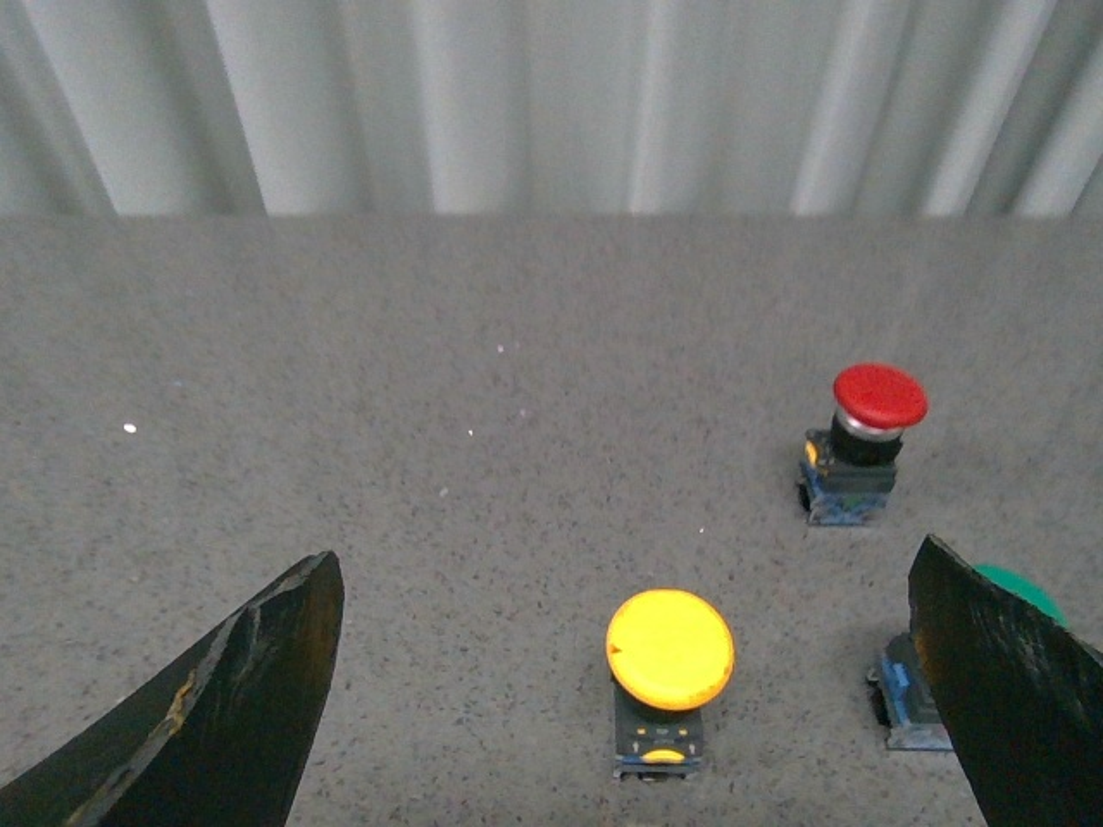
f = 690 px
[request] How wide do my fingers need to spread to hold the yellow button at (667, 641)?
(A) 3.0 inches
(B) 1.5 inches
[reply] B
